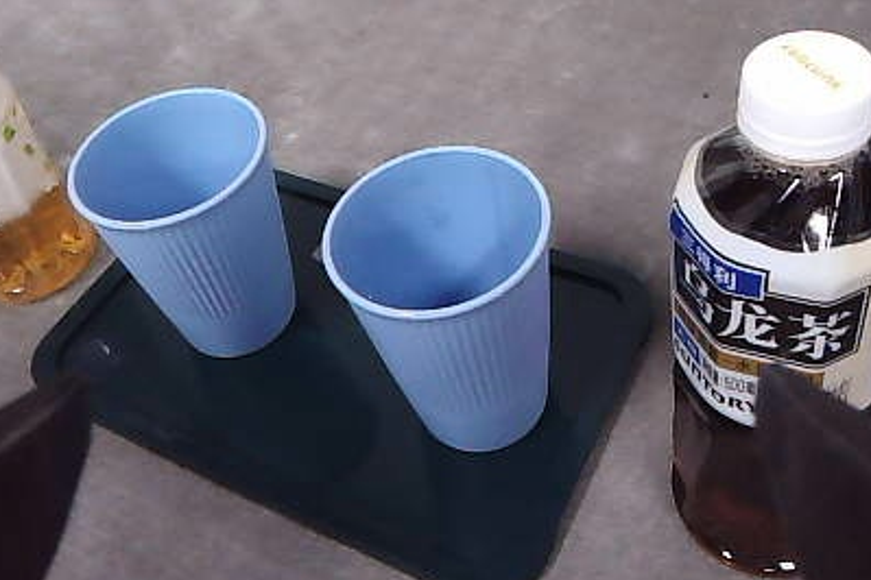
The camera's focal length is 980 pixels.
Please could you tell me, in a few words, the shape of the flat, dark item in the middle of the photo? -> Rectangular with rounded corners
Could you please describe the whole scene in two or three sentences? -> Two light blue ribbed cups stand on a dark tray, which rests on a mottled grey surface. To the right is a bottle of dark liquid with Chinese writing and the word SUNTORY on its label, and at the left edge is part of a clear container holding amber liquid. Dark, blurry shapes that look like gripper fingers show at the lower left and lower right.
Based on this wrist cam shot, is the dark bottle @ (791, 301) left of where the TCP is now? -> no
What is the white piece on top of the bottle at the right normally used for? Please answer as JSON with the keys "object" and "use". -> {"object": "bottle cap", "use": "closing and sealing the bottle so the drink does not spill"}
